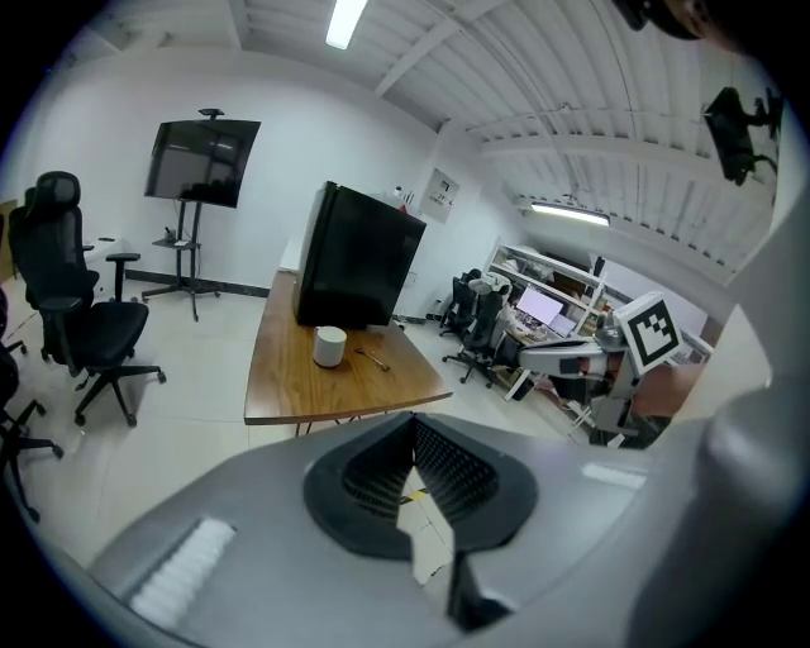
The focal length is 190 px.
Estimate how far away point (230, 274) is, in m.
1.65
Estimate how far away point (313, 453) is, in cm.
6.1
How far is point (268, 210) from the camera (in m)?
1.55
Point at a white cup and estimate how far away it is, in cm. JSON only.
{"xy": [330, 341], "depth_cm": 47.7}
